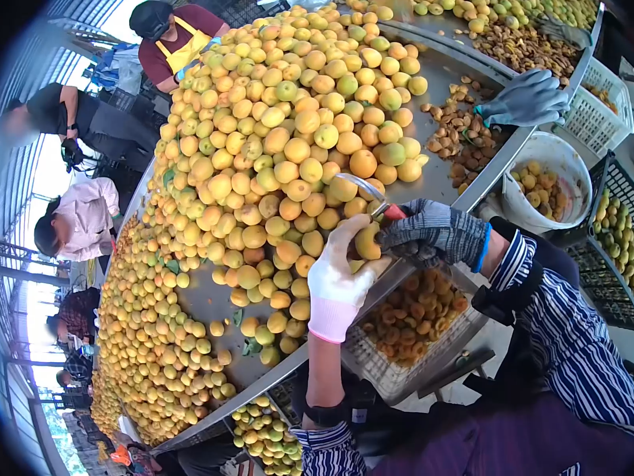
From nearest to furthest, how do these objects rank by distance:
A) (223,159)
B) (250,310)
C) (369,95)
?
(369,95)
(223,159)
(250,310)

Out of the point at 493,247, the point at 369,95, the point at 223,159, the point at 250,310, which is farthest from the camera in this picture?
the point at 250,310

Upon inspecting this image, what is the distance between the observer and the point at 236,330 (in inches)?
22.16

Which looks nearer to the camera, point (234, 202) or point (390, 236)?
point (390, 236)

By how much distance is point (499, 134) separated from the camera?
343mm

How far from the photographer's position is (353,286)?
0.273 metres

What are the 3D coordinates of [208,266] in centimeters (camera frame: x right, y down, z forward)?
(-30.7, 7.7, 63.9)

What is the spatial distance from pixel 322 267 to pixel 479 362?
699 millimetres

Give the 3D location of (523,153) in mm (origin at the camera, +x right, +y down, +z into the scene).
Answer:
(609, -264, 499)

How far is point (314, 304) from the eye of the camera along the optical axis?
0.934 ft

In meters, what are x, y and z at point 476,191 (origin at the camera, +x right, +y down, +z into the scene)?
(0.250, -0.075, 0.320)

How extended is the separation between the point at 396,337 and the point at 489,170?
1.807 ft

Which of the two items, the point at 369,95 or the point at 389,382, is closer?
the point at 369,95

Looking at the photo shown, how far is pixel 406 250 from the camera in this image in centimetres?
26.1

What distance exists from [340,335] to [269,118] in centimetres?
39.7

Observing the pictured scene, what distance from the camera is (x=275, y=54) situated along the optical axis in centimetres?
44.1

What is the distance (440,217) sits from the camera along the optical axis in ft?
0.772

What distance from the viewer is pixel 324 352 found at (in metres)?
0.278

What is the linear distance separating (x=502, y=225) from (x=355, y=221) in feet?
1.571

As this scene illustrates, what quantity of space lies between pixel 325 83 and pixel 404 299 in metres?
0.618

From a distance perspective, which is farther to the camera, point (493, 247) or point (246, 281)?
point (246, 281)

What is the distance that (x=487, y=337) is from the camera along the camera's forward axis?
0.611 metres

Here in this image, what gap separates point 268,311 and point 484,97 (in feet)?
2.212
